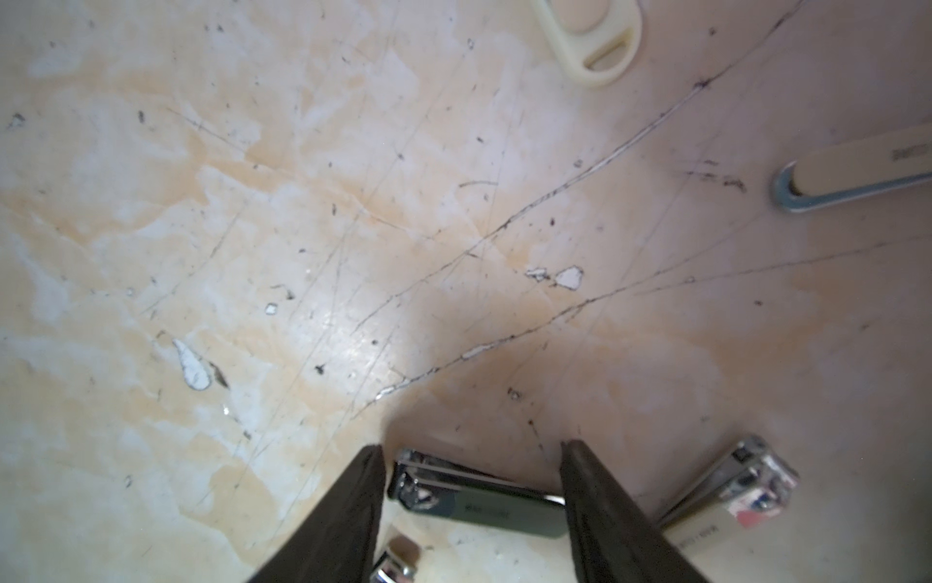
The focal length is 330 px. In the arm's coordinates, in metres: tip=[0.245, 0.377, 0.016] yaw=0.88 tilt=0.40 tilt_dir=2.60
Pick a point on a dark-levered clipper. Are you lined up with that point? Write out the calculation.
Dark-levered clipper: pixel (479, 497)
Where the gripper would land: (468, 471)
Gap right in the image ≈ 0.003 m
Gap up in the image ≈ -0.007 m
Image right, in the arm's axes = (cos(yaw), sin(yaw)) = (cos(0.88), sin(0.88)) = (0.637, 0.771)
Image up, in the arm's axes = (-sin(yaw), cos(yaw)) = (-0.771, 0.637)
Move = gap right × image right + gap up × image up = 0.003 × (0.637, 0.771) + (-0.007) × (-0.771, 0.637) = (0.007, -0.002) m
Target = tip + move = (0.245, 0.377) + (0.007, -0.002) = (0.252, 0.375) m
Length of the move = √(0.007² + (-0.002)²) = 0.007 m
Lined up (within 0.02 m)? 0.007 < 0.02, so yes
